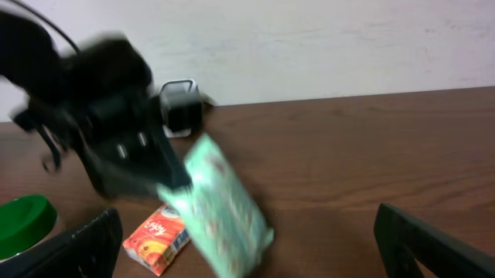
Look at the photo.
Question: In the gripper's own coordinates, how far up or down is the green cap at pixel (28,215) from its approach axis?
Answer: You'd move 0.108 m down.

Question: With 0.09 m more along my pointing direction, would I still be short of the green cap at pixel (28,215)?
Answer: Yep

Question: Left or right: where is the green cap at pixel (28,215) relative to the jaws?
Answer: The green cap at pixel (28,215)? left.

